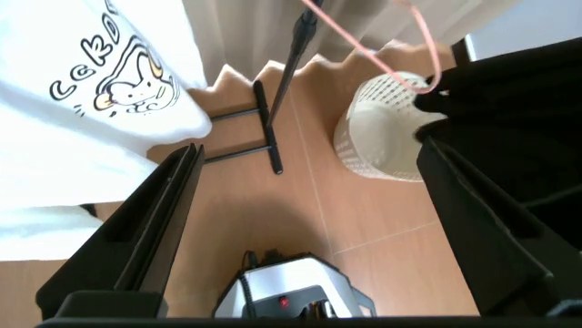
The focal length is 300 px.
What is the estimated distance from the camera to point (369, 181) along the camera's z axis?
1.322 meters

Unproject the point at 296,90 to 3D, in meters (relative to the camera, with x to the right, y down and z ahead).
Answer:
(0.030, -0.324, 1.311)

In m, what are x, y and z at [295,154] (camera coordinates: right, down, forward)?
(0.025, -0.043, 1.283)

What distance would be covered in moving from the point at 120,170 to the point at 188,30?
0.343 meters

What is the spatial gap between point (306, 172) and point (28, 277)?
1.136 meters

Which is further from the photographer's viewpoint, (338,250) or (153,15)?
(338,250)

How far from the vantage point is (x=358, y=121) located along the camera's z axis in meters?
1.319

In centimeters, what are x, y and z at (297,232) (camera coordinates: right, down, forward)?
(3.6, 28.8, 125.6)

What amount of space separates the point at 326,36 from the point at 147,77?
80.1 cm

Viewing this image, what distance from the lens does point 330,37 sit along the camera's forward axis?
43.97 inches

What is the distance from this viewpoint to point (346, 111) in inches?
41.05

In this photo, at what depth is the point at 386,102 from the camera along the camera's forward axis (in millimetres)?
1276

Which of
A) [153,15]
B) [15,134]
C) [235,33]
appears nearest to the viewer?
[15,134]

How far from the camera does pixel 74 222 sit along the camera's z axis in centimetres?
41.2

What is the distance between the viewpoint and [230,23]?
87.1 cm

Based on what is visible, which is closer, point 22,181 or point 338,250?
point 22,181

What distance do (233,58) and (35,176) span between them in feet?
3.021

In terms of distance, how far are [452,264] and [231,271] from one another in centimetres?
98.7

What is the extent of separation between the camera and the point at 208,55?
100.4 cm

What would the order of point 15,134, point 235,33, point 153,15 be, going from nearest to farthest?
point 15,134
point 153,15
point 235,33

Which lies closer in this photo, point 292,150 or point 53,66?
point 53,66

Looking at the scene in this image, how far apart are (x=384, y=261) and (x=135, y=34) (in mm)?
1240

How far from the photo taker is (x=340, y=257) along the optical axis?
1.274 m
